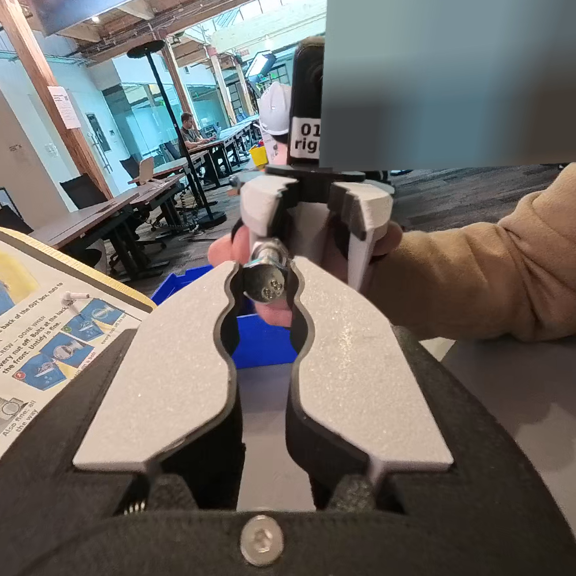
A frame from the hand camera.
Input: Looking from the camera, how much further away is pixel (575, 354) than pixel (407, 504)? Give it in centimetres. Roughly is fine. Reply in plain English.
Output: Along the optical axis, pixel (575, 354) is offset behind pixel (407, 504) by 36 cm.
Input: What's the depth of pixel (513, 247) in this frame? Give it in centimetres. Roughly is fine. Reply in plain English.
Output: The camera is separated from pixel (513, 247) by 40 cm.
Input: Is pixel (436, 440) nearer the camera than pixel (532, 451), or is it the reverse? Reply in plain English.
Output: Looking at pixel (436, 440) and pixel (532, 451), the camera sits closer to pixel (436, 440).
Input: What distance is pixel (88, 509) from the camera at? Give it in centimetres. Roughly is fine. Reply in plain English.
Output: From the lens, pixel (88, 509) is about 5 cm away.
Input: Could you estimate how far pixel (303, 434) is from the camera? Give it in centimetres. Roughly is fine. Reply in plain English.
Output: From the lens, pixel (303, 434) is about 7 cm away.
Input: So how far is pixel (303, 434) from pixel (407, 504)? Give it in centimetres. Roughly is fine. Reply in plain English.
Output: The 3D distance between pixel (303, 434) and pixel (407, 504) comes to 2 cm.
